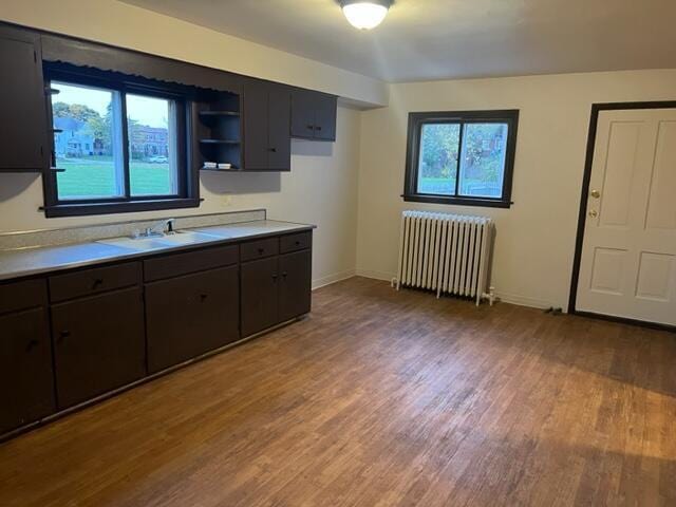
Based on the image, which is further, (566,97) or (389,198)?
(389,198)

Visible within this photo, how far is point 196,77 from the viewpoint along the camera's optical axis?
344 centimetres

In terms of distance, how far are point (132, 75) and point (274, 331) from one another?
2170 millimetres

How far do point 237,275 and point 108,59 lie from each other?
1615 millimetres

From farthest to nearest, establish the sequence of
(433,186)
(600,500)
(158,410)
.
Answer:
(433,186) > (158,410) > (600,500)

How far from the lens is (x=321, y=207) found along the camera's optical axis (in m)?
5.33

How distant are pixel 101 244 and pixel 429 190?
11.8ft

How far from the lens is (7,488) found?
6.74 feet

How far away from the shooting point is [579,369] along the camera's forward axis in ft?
11.5

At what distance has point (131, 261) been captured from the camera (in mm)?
2807

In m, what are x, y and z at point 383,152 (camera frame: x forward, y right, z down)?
(5.68, 0.54, -1.19)

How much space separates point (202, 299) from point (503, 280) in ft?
10.7

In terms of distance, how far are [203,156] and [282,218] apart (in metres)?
1.10

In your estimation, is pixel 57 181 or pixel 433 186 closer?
pixel 57 181

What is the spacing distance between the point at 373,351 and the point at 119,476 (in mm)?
1998

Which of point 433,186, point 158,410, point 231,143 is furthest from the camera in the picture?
point 433,186

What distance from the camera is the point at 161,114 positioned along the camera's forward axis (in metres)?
3.70

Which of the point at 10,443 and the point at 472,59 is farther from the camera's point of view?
the point at 472,59

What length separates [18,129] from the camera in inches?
100

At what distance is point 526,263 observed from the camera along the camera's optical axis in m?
4.95

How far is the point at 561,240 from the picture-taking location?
4.74 m

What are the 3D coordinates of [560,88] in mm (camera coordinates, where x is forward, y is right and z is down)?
(4551, 2105, -1565)

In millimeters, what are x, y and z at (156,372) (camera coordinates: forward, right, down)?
(3059, -1153, 756)
